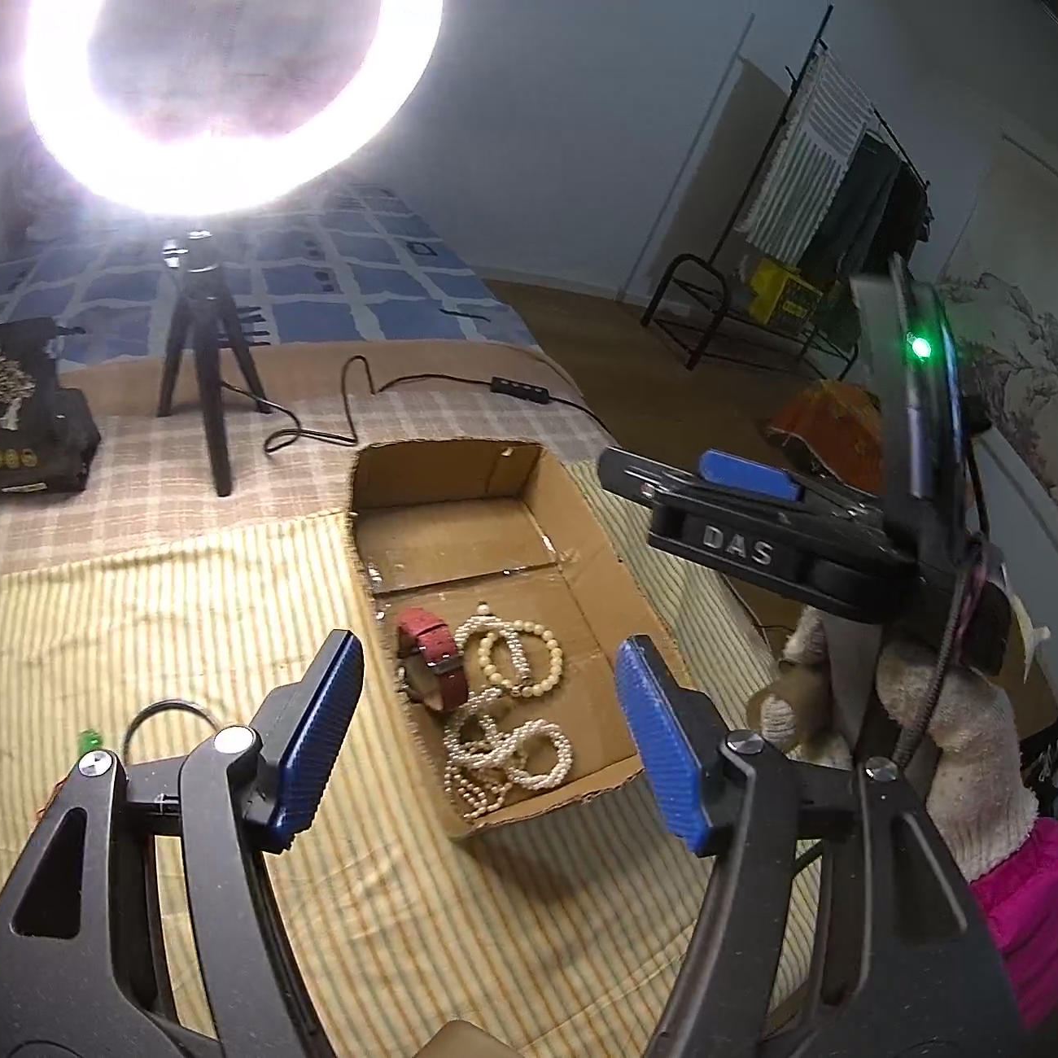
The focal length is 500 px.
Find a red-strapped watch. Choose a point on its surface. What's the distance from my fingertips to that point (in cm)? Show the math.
Where the fingertips would meet: at (484, 645), depth ~ 13.1 cm
Red-strapped watch: at (426, 648), depth ~ 26.3 cm
Ahead = object depth - fingertip depth = 26.3 - 13.1 = 13.2 cm
Right of the fingertips ~ -3.1 cm
Down from the fingertips ~ 3.7 cm
Distance = sqrt(ahead**2 + right**2 + down**2) = sqrt(13.2**2 + (-3.1)**2 + 3.7**2) = 14.1 cm
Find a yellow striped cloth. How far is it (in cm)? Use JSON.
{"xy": [548, 931], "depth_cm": 21.6}
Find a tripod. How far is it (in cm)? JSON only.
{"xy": [205, 303], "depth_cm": 30.1}
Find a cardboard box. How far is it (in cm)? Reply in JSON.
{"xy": [463, 523], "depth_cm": 40.6}
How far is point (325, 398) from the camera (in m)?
0.478
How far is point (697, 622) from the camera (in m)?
0.409
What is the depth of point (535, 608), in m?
0.372
